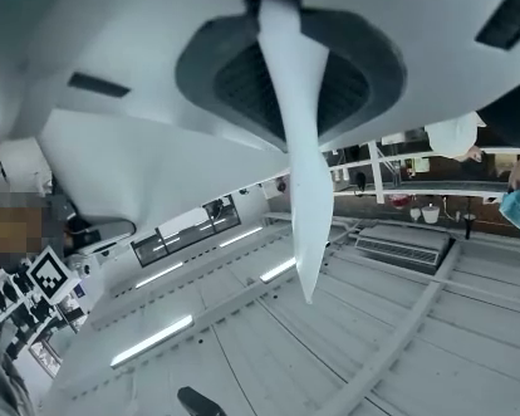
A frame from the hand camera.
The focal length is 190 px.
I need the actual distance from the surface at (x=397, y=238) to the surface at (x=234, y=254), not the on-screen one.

3.48 metres

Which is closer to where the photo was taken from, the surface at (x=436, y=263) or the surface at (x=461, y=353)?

the surface at (x=461, y=353)

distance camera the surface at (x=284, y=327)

1.86 metres

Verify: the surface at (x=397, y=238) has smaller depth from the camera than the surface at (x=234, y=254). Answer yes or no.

yes

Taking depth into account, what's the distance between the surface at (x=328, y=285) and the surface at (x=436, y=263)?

1.43 metres

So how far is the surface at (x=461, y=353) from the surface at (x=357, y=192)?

2.33 metres

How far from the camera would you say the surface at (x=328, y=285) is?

2.29 metres

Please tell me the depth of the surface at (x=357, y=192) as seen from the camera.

2.56 metres

